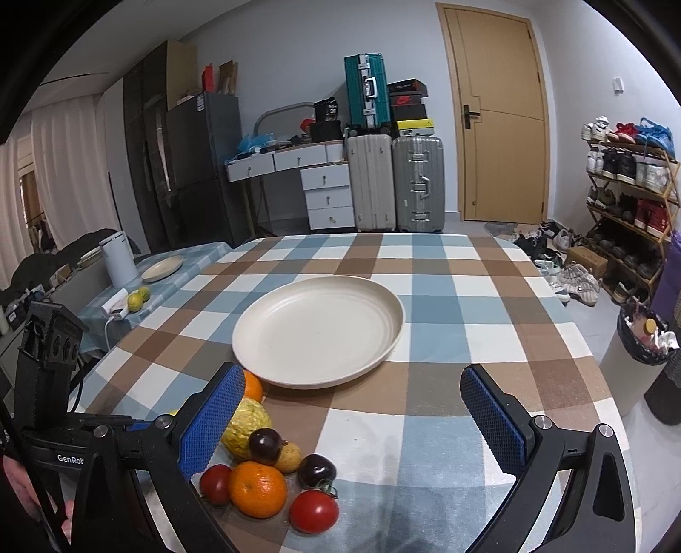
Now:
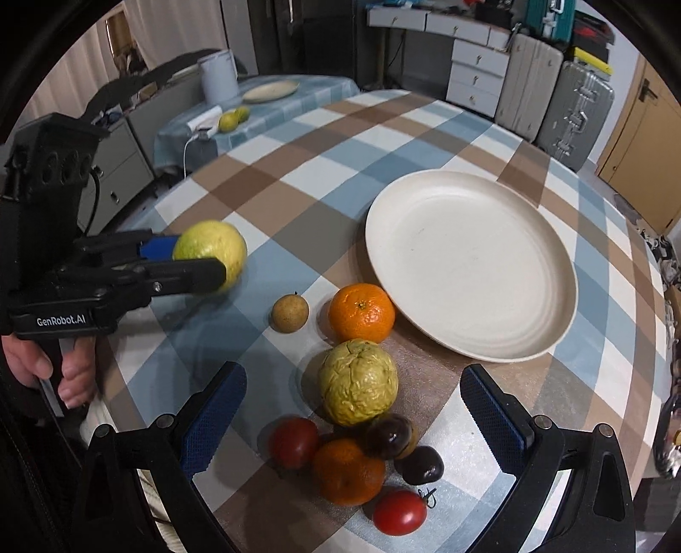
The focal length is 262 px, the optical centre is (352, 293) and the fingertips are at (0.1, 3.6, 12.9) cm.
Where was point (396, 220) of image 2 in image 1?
[253, 333]
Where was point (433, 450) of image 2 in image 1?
[317, 455]
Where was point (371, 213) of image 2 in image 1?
[234, 336]
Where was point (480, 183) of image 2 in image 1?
[310, 284]
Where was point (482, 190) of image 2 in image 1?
[312, 288]
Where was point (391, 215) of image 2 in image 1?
[248, 332]
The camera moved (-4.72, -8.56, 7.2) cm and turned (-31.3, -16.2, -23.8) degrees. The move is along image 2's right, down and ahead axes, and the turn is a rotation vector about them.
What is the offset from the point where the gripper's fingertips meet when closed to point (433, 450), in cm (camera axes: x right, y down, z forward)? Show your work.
Same point in image 1: (317, 455)
Lens distortion: significant, but it mostly cancels in the depth
Corrected for the turn = (317, 455) rotated by (31.3, 16.2, 23.8) degrees = (365, 288)
Parallax in y = 288 - 450 = -162 px
Pixels from centre = 288 - 293 = -5 px
Depth = (focal length * move down - pixels from centre * move ahead) / parallax = (262 * (-8.56) - (-5) * 7.2) / (-162) = (-2242.72 - (-36)) / (-162) = -2206.72 / (-162) = 13.6 cm
Right of the camera: about 5.1 cm
Down from the camera: about 9.8 cm
From the fingertips = (right, down, depth) - fingertips = (5.1, 9.8, 13.6) - (0.1, 3.6, 12.9) = (5.0, 6.2, 0.7) cm
Between the fingers? no
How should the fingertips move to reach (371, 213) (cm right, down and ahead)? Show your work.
Same point in image 1: (234, 336)
Lens distortion: small
Corrected for the turn = (234, 336) rotated by (31.3, 16.2, 23.8) degrees = (330, 154)
Parallax in y = 154 - 213 = -59 px
Pixels from centre = 154 - 293 = -139 px
Depth = (focal length * move down - pixels from centre * move ahead) / parallax = (262 * (-8.56) - (-139) * 7.2) / (-59) = (-2242.72 - (-1000.8)) / (-59) = -1241.92 / (-59) = 21.0 cm
Right of the camera: about 1.6 cm
Down from the camera: about -6.6 cm
From the fingertips = (right, down, depth) - fingertips = (1.6, -6.6, 21.0) - (0.1, 3.6, 12.9) = (1.5, -10.2, 8.1) cm
Between the fingers? no
